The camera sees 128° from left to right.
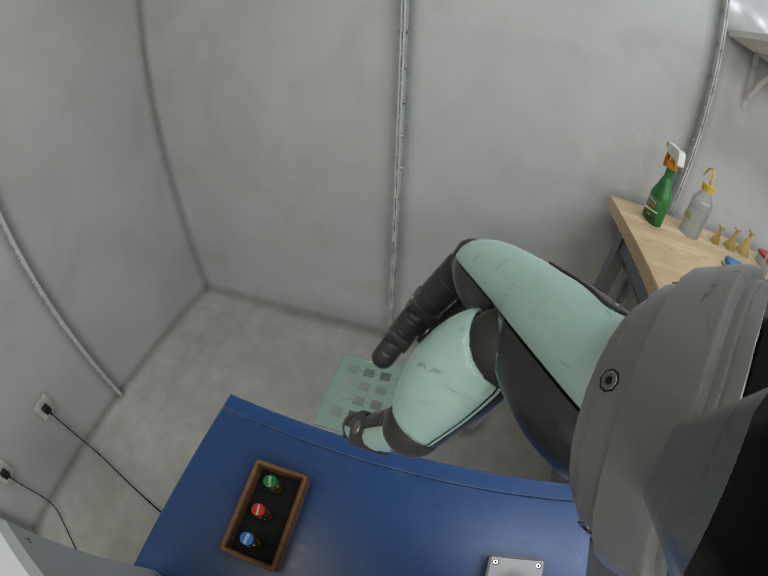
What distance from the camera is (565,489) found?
30.3 cm

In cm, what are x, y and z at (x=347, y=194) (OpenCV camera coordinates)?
(-12.7, -32.5, 115.9)

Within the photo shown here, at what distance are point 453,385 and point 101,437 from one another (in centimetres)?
170.8

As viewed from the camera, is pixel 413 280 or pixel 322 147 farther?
pixel 413 280

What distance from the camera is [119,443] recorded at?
1047mm

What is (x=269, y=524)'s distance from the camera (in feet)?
0.899

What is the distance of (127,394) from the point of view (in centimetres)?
123.0

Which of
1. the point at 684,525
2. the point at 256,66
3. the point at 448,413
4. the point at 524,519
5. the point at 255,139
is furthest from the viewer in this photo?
the point at 255,139

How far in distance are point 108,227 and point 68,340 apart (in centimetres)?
48.8

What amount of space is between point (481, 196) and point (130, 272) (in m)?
1.463

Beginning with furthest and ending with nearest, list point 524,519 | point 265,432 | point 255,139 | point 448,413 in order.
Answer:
point 255,139 > point 265,432 > point 524,519 > point 448,413

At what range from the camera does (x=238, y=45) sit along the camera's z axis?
87.3 centimetres

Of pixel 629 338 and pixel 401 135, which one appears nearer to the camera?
pixel 629 338

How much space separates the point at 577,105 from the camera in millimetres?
741

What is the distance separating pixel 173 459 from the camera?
1.048m

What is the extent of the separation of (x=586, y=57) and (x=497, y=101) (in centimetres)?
29.0

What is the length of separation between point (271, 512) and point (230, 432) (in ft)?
0.369

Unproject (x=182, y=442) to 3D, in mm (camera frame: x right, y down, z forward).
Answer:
(-804, 616, 1108)

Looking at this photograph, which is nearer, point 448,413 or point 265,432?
point 448,413

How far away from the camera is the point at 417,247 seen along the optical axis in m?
1.219

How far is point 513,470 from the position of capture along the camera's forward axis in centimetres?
108.4

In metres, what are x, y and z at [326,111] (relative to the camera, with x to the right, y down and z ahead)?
(-0.182, -0.557, 0.975)

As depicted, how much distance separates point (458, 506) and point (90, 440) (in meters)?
1.626
